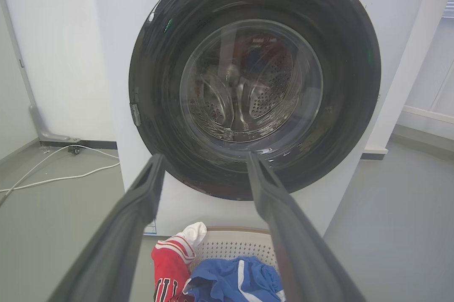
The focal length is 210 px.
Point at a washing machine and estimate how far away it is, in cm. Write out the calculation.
Position in the image: (244, 76)
Opposite edges: (114, 117), (371, 117)
Apparent size = 371 − 114 = 257 px
True size ≈ 54.7 cm
Distance from the camera = focal length × true size / apparent size = 210 × 54.7 / 257 = 44.7 cm
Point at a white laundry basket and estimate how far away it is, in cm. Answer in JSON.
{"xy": [231, 243], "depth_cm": 56.5}
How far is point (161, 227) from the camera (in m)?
0.633
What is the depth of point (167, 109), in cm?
44.6
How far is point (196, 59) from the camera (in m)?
0.425
